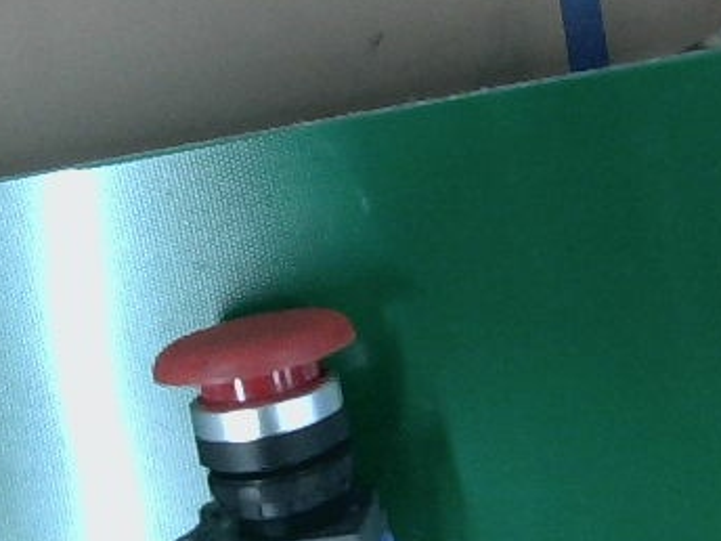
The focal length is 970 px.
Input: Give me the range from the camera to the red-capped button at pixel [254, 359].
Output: About 18.3 centimetres.
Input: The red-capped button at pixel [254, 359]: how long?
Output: 3.9 centimetres end to end.
